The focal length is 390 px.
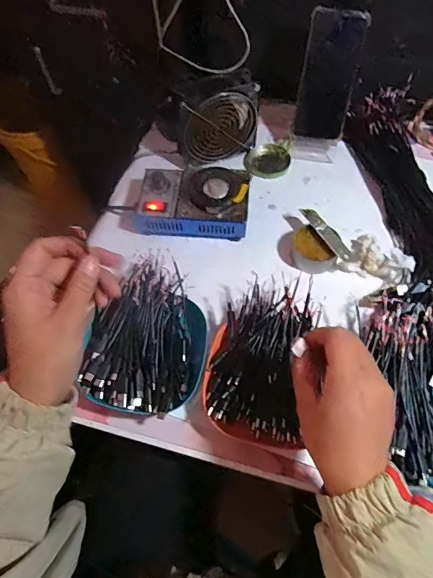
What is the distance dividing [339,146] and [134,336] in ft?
1.418

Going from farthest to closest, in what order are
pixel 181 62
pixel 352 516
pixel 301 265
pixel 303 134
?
pixel 181 62, pixel 303 134, pixel 301 265, pixel 352 516

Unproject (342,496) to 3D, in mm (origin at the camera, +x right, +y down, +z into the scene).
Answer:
(92, 150, 280)

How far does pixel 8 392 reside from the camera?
0.950ft

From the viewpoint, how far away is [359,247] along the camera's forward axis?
52.6 centimetres

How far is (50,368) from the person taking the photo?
0.290m

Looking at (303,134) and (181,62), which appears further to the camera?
(181,62)

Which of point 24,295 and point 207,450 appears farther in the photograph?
point 207,450

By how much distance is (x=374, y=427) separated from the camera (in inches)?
11.38

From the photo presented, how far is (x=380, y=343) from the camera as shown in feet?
1.361

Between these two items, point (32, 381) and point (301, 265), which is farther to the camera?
point (301, 265)

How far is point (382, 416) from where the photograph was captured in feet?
0.963

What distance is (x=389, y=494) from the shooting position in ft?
0.910

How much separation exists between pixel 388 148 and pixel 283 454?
45.7 centimetres

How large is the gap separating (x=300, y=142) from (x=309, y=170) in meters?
0.050

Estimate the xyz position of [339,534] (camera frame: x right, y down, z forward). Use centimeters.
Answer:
(8.8, 17.5, 27.6)

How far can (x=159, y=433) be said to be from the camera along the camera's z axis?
0.422m

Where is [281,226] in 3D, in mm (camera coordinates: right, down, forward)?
(93, -89, 550)

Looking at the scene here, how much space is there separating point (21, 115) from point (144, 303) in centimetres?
75.0

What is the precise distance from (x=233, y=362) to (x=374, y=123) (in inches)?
17.28

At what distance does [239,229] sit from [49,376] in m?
0.319

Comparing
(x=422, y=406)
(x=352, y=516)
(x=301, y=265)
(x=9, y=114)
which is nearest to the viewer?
(x=352, y=516)

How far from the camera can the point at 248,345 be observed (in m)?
0.424
